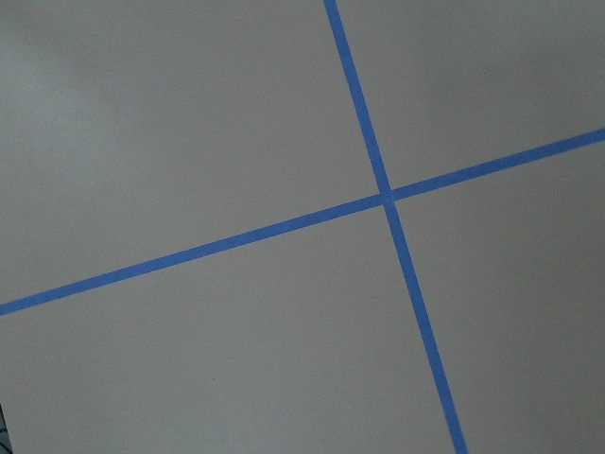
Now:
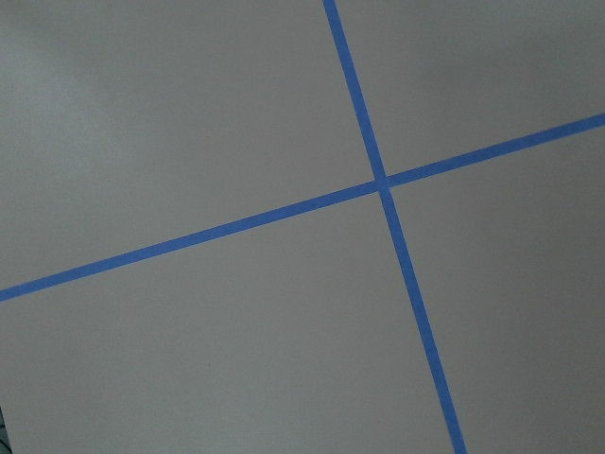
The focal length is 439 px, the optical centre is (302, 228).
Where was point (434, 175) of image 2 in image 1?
[439, 189]
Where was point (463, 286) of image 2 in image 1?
[468, 300]
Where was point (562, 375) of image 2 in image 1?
[567, 389]
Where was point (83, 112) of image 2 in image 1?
[86, 124]
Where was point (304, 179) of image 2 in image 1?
[309, 192]
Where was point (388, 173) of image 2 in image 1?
[392, 187]
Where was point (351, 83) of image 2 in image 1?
[355, 96]
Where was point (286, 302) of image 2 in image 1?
[291, 316]
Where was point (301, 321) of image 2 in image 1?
[305, 335]
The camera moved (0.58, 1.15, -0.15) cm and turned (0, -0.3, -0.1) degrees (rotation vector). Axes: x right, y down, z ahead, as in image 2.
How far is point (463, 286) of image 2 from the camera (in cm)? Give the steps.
Match in image 1: (468, 300)
Lens distortion: small
With the camera's turn undone = (468, 300) rotated by (0, 0.3, 0.1) degrees = (471, 300)
Parallax in y = 300 - 286 = 14 px
Pixels from centre = 300 - 228 = 72 px
Depth = (focal length * move down - pixels from centre * move ahead) / parallax = (439 * 1.15 - 72 * (-0.15)) / 14 = (504.85 - (-10.8)) / 14 = 515.65 / 14 = 36.8 cm
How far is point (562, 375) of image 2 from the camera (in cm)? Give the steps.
Match in image 1: (567, 389)
Lens distortion: small
With the camera's turn undone = (567, 389) rotated by (0, 0.3, 0.1) degrees = (570, 390)
Parallax in y = 390 - 375 = 15 px
Pixels from centre = 390 - 228 = 162 px
Depth = (focal length * move down - pixels from centre * move ahead) / parallax = (439 * 1.15 - 162 * (-0.15)) / 15 = (504.85 - (-24.3)) / 15 = 529.15 / 15 = 35.3 cm
